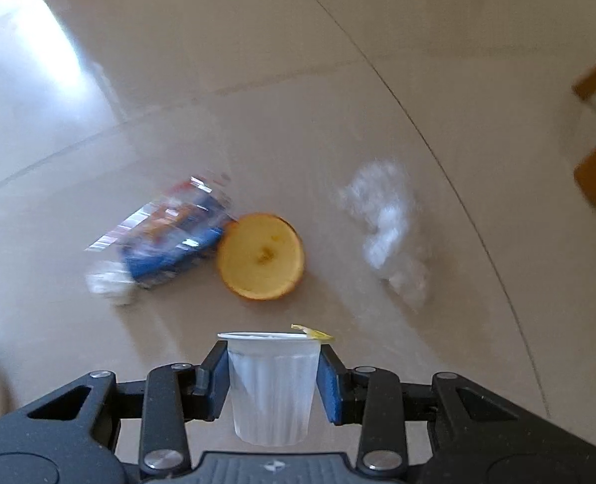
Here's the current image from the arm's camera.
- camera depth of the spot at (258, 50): 19.8 in.
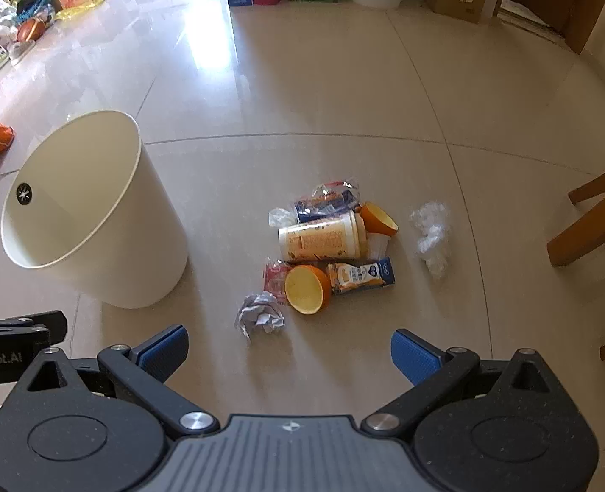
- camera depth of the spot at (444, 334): 19.2 in.
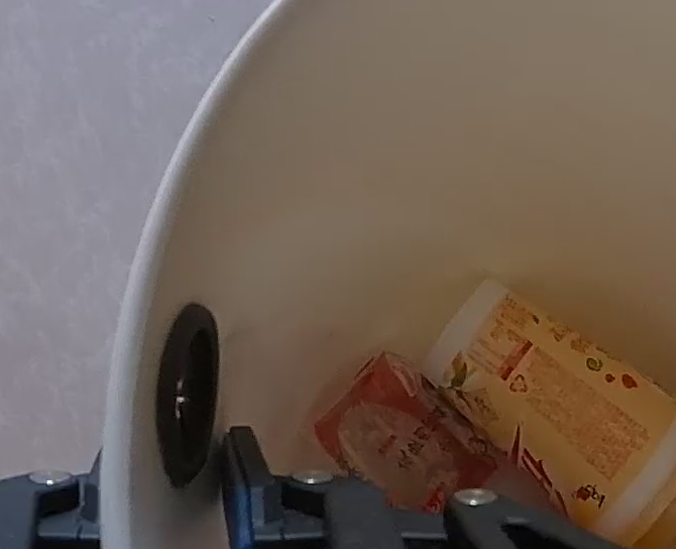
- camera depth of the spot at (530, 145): 8.4 in.
